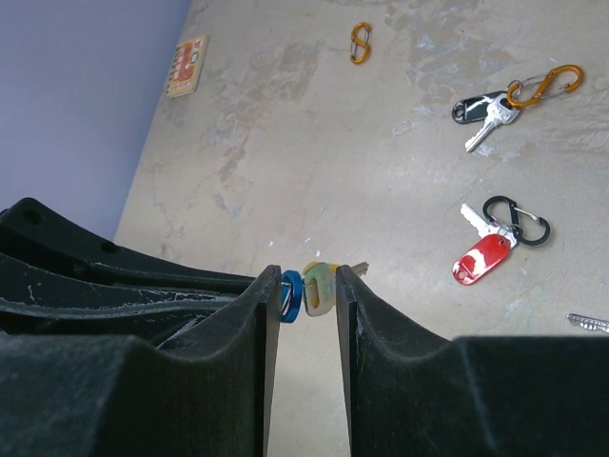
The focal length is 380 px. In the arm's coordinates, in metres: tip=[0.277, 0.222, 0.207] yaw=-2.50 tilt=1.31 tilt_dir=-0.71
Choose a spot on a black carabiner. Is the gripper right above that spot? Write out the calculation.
Black carabiner: at (515, 209)
Going straight down, the gripper lands at: (464, 316)
Offset right in the picture ≈ 0.051 m
Offset up in the picture ≈ 0.074 m
Picture right, in the arm's axes = (cos(yaw), sin(yaw)) = (cos(-2.50), sin(-2.50)) = (-0.801, -0.598)
Picture up, in the arm's axes = (-sin(yaw), cos(yaw)) = (0.598, -0.801)
Move = offset right × picture right + offset up × picture up = 0.051 × (-0.801, -0.598) + 0.074 × (0.598, -0.801) = (0.003, -0.090) m
Goal = tip + move = (0.277, 0.222) + (0.003, -0.090) = (0.280, 0.132) m
Distance to move = √(0.003² + (-0.090)²) = 0.090 m
Lined up (within 0.02 m)? 0.090 ≥ 0.02, so no
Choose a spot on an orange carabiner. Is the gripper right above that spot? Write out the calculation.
Orange carabiner: at (544, 80)
Going straight down, the gripper lands at: (464, 316)
Offset right in the picture ≈ 0.089 m
Offset up in the picture ≈ 0.171 m
Picture right, in the arm's axes = (cos(yaw), sin(yaw)) = (cos(-2.50), sin(-2.50)) = (-0.801, -0.598)
Picture up, in the arm's axes = (-sin(yaw), cos(yaw)) = (0.598, -0.801)
Move = offset right × picture right + offset up × picture up = 0.089 × (-0.801, -0.598) + 0.171 × (0.598, -0.801) = (0.031, -0.190) m
Goal = tip + move = (0.277, 0.222) + (0.031, -0.190) = (0.308, 0.032) m
Distance to move = √(0.031² + (-0.190)²) = 0.193 m
Lined up (within 0.02 m)? 0.193 ≥ 0.02, so no
